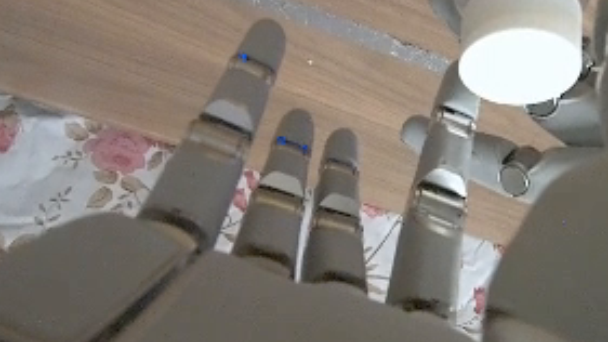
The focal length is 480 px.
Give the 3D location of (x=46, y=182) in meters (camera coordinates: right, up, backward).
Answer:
(-0.249, -0.011, -0.538)

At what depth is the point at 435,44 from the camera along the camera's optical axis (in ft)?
1.045

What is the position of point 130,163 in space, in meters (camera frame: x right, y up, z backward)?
(-0.176, 0.007, -0.554)

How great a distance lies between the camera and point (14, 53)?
0.470 meters

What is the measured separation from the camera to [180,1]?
354 millimetres

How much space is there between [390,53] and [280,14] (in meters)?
0.080

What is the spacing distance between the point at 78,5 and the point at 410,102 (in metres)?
0.254

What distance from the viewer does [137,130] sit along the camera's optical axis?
54.5 cm

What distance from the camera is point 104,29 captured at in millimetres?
404

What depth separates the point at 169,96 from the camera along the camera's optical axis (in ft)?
1.536

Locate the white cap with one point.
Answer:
[524, 44]

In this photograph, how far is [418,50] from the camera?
32.9cm

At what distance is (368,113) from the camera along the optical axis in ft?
1.345
